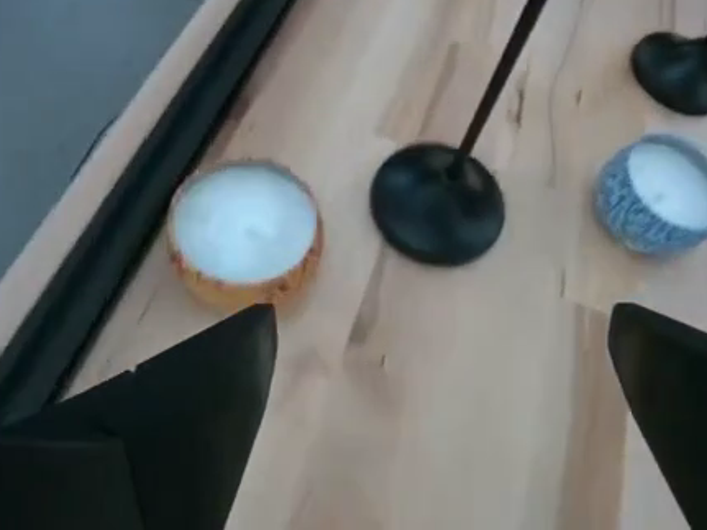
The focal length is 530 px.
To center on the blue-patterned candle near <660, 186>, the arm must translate right.
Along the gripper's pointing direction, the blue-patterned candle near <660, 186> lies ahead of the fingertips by 18.1 centimetres.
